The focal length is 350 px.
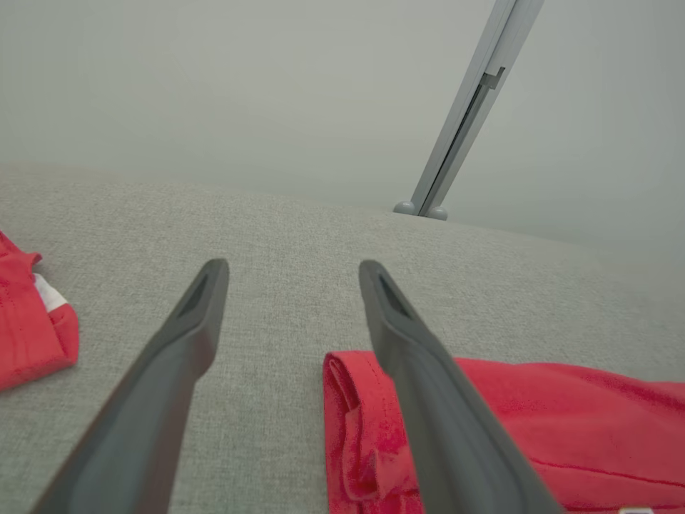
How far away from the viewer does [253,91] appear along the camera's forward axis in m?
0.551

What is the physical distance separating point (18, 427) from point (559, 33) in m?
0.748

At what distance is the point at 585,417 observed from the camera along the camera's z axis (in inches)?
7.34

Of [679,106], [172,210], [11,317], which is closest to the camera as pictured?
[11,317]

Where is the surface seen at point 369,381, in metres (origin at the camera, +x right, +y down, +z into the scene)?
(0.011, 0.055, 0.159)

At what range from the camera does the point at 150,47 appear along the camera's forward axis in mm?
495

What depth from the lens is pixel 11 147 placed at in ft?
1.843

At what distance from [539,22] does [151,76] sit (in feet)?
1.982

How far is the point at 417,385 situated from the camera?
0.234ft

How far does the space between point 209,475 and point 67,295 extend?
13.6cm

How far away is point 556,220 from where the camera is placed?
0.758 meters

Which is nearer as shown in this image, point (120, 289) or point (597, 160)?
point (120, 289)

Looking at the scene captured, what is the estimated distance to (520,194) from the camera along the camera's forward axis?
0.715 m

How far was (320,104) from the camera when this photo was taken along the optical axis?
575 mm

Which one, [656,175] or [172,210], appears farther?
[656,175]

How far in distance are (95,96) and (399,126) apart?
515 mm

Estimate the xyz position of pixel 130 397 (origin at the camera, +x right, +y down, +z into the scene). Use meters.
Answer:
(-0.038, 0.026, 0.060)

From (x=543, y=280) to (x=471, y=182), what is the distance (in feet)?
1.308

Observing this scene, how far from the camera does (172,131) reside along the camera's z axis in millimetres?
576

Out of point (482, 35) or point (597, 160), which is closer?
point (482, 35)

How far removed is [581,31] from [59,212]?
2.373 feet

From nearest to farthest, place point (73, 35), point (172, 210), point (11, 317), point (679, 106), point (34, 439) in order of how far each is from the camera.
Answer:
point (34, 439) < point (11, 317) < point (172, 210) < point (73, 35) < point (679, 106)

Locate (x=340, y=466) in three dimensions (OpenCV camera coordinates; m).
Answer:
(-0.001, 0.090, 0.153)
